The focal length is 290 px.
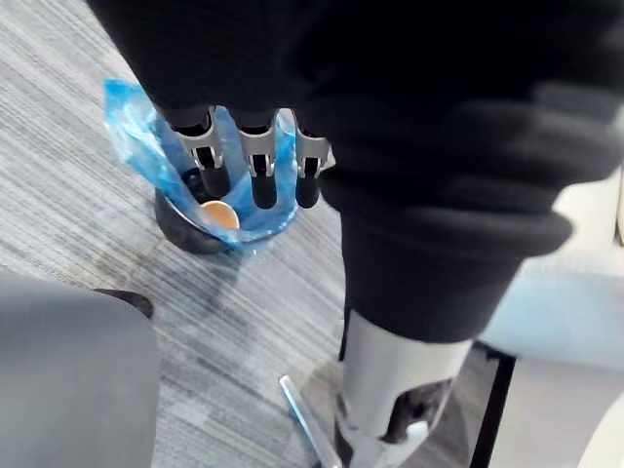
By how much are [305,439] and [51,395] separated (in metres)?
0.586

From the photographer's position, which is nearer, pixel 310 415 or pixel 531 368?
pixel 310 415

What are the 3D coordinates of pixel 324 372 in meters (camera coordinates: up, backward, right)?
(-0.291, -0.658, 0.011)

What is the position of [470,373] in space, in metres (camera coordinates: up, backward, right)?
(-0.388, -0.871, 0.447)

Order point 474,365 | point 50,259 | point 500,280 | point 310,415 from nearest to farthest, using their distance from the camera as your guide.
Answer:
point 500,280 → point 50,259 → point 310,415 → point 474,365

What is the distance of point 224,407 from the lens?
1.826 feet

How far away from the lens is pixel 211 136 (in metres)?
0.130

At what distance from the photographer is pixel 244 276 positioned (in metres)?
0.598

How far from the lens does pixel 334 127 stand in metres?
0.067

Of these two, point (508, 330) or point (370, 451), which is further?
point (508, 330)

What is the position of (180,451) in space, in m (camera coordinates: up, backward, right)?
(-0.366, -0.515, -0.242)

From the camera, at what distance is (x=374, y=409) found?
0.103 m

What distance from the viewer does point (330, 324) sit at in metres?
0.677

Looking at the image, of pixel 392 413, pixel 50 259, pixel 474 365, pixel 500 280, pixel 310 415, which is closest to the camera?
pixel 500 280

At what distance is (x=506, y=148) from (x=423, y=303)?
0.040 m

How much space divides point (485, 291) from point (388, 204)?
3.5cm

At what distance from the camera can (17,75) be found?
0.467m

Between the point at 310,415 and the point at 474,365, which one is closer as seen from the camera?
the point at 310,415

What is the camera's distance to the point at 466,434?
0.831 meters

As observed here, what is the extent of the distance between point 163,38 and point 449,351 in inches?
4.07

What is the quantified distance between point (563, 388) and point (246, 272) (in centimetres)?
94.1

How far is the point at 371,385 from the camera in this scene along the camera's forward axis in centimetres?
9.6

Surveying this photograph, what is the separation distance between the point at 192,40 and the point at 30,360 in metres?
0.191
